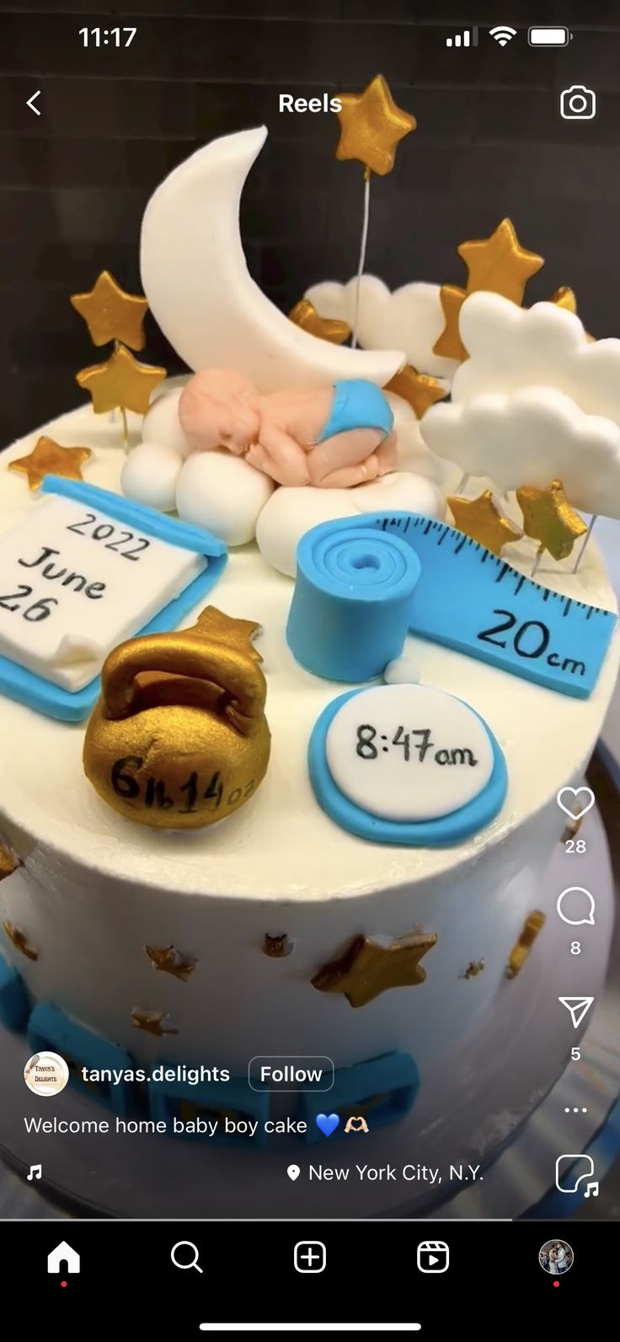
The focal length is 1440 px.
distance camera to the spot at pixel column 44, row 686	422 mm
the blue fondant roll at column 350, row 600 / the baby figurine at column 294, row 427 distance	91 mm
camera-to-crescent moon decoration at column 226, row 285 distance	495 mm
